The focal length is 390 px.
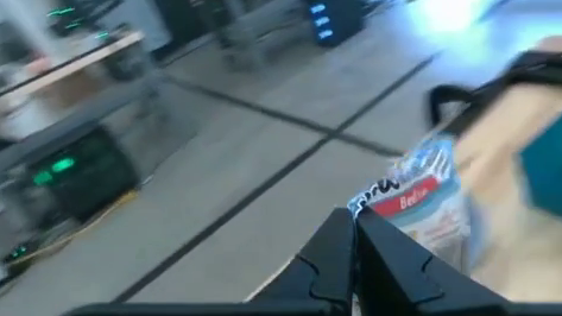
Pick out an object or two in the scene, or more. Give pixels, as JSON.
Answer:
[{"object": "packet", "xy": [424, 195]}]

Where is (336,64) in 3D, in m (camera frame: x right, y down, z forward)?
(0.498, -0.823, 3.365)

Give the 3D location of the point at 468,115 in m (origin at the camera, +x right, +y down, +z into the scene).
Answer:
(0.300, -0.068, 0.586)

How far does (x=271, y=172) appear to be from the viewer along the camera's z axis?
7.696ft

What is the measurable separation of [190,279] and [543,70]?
66.12 inches

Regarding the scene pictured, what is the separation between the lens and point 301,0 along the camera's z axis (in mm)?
3594

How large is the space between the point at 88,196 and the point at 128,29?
1220 millimetres

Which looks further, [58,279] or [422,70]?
[422,70]

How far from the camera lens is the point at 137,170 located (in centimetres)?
294.4

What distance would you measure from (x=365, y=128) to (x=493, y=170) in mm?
1894

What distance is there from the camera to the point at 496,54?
2.507 metres

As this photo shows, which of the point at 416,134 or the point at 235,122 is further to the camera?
the point at 235,122

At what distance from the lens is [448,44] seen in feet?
9.503

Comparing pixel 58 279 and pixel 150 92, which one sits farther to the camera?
pixel 150 92

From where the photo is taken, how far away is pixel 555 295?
334 millimetres

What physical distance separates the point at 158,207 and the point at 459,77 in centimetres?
211.3

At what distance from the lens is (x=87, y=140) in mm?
2587

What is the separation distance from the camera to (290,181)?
7.235ft
